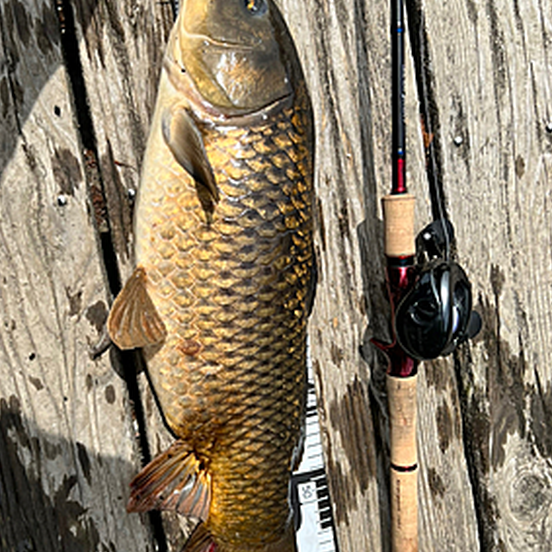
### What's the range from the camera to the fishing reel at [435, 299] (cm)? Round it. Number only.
72

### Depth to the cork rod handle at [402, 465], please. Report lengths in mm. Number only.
800

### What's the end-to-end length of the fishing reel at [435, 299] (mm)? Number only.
118

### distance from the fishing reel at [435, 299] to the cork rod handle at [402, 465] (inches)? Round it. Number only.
7

